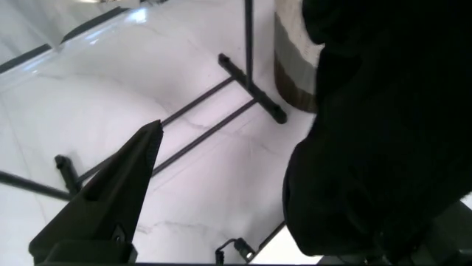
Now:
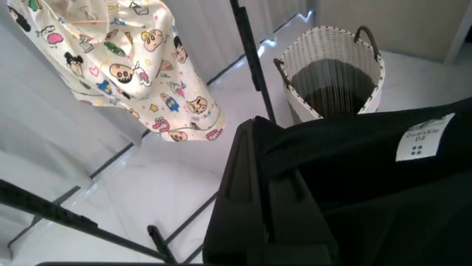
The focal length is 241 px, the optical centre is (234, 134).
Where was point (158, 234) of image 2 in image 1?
[70, 168]
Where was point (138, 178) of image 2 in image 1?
[51, 93]
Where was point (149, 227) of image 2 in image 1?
[58, 157]
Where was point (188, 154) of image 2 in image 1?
[127, 71]
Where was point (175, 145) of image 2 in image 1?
[109, 54]
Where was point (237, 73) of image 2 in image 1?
out of view
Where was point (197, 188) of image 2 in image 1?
[133, 115]
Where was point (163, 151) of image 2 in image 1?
[92, 63]
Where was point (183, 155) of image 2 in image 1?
[120, 72]
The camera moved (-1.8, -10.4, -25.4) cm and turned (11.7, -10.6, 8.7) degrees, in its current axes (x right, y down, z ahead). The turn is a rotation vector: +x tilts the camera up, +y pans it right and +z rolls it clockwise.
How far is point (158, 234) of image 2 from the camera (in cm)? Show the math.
Match in image 1: (70, 168)
Lens distortion: small
Corrected for the turn = (70, 168) rotated by (-11.7, 10.6, -8.7) degrees = (131, 235)
Disparity in x = 131 − 158 = -27 px
Pixels from centre = 131 − 234 = -103 px
Depth = (focal length × move right − pixels from centre × move ahead) ÷ disparity = (241 × (-1.8) − (-103) × (-25.4)) ÷ (-27) = (-433.8 − 2616.2) ÷ (-27) = -3050 ÷ (-27) = 113.0 cm
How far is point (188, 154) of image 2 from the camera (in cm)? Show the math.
Match in image 1: (127, 71)
Lens distortion: small
Corrected for the turn = (127, 71) rotated by (-11.7, 10.6, -8.7) degrees = (175, 136)
Disparity in y = 136 − 154 = -18 px
Pixels from centre = 136 − 134 = 2 px
Depth = (focal length × move down − pixels from centre × move ahead) ÷ disparity = (241 × (-10.4) − 2 × (-25.4)) ÷ (-18) = (-2506.4 − (-50.8)) ÷ (-18) = -2455.6 ÷ (-18) = 136.4 cm
